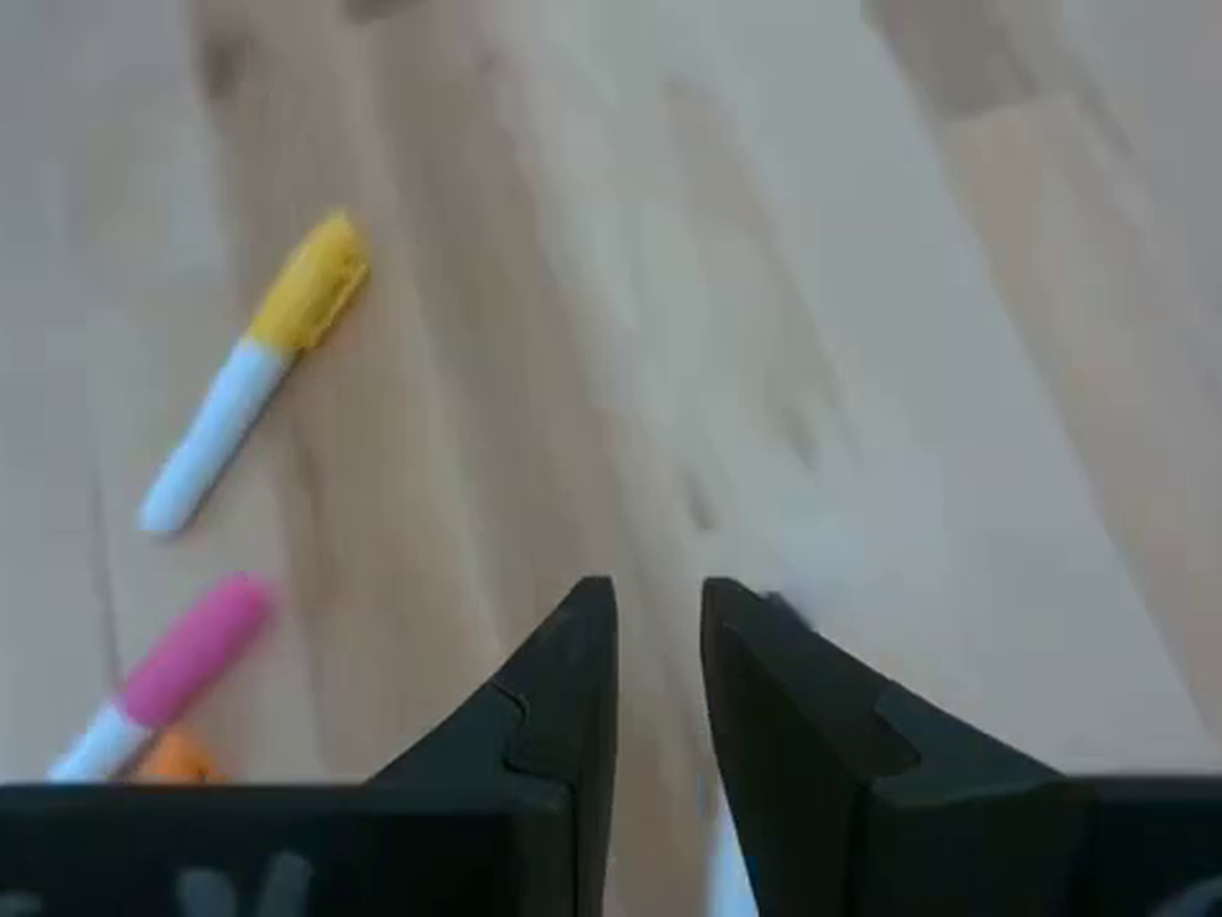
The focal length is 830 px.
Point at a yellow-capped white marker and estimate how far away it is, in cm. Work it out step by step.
Position in the image: (324, 276)
Edge pixels: (152, 530), (353, 230)
Apparent size = √((353 - 152)² + (530 - 230)²) = 361 px
Physical size ≈ 8.6 cm
Distance from the camera = focal length × physical size / apparent size = 830 × 8.6 / 361 = 19.8 cm
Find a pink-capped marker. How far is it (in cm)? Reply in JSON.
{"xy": [199, 648], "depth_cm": 17.7}
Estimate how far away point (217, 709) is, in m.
0.185
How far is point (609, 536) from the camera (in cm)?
18.5
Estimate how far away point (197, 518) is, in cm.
19.7
